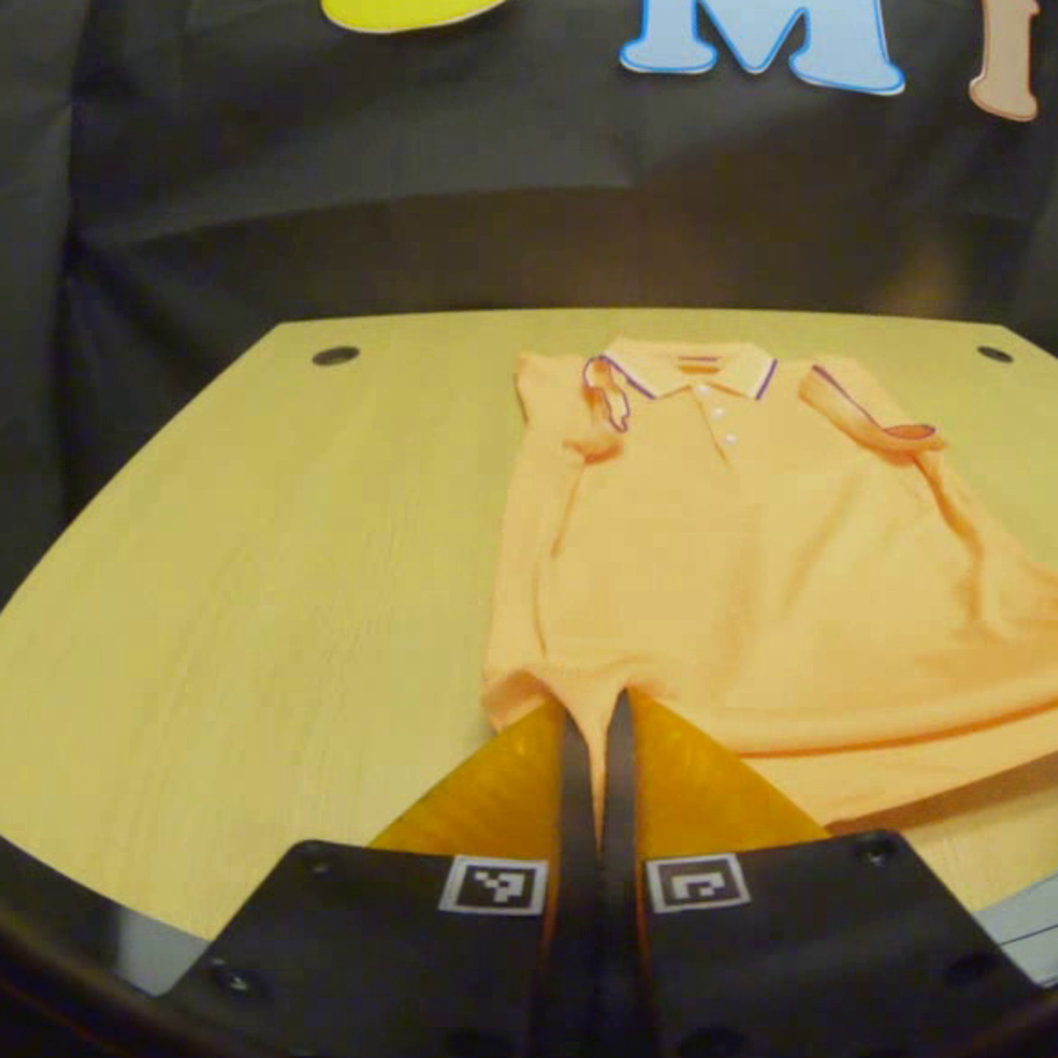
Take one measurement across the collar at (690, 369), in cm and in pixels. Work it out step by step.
True size ≈ 15.9 cm
Edges: (616, 366), (772, 373)
Size in pixels = √((772 - 616)² + (373 - 366)²) = 156 px
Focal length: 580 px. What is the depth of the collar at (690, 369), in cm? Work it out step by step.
Depth = focal length · true size / size in pixels = 580 · 15.9 / 156 = 59.1 cm
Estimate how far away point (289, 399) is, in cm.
52.8
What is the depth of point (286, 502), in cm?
38.0
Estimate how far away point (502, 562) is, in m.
0.33
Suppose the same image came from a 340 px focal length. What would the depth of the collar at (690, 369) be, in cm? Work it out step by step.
Depth = focal length · true size / size in pixels = 340 · 15.9 / 156 = 34.7 cm
